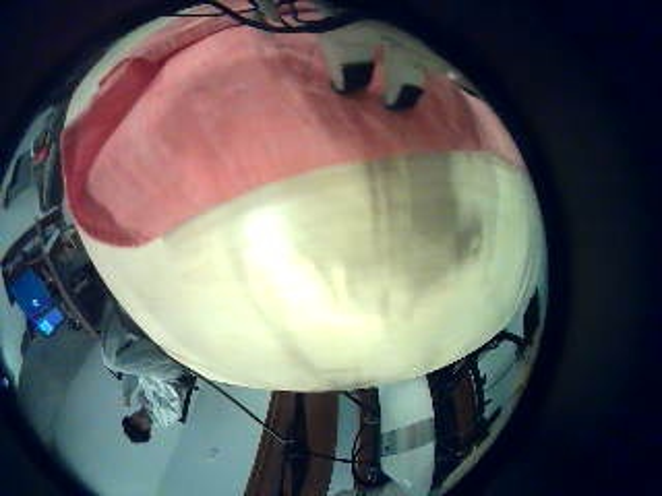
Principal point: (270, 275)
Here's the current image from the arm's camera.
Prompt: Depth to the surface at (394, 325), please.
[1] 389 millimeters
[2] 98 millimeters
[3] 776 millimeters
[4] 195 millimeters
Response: [2]

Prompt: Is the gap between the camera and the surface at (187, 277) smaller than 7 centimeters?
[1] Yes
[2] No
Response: [2]

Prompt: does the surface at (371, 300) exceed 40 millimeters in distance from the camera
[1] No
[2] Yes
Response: [2]

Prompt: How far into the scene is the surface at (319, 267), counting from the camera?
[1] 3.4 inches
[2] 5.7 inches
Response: [1]

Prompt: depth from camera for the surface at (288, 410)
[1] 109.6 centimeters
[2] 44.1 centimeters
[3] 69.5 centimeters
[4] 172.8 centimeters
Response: [1]

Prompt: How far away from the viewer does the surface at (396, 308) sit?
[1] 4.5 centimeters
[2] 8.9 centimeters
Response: [2]

